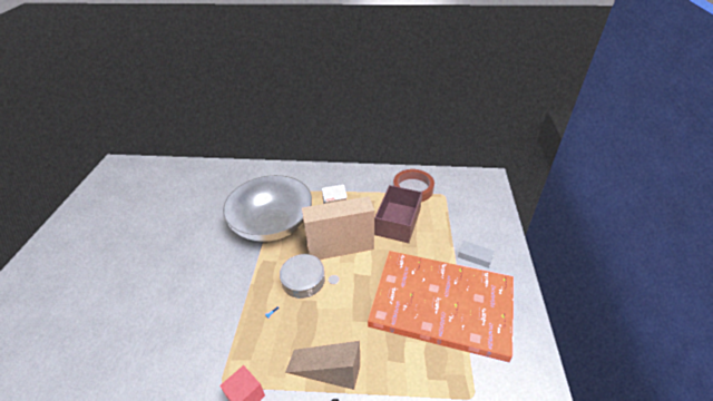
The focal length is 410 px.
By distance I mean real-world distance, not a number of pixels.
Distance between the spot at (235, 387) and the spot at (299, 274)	9 inches
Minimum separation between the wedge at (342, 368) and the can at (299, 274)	4 inches
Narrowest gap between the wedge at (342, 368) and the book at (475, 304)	3 inches
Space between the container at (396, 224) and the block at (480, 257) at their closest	4 inches
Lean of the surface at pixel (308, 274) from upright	90°
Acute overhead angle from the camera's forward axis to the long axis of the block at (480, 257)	62°
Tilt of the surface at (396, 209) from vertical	88°
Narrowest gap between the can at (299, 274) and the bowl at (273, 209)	2 inches
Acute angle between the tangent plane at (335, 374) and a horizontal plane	90°
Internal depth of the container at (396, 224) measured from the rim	2 inches
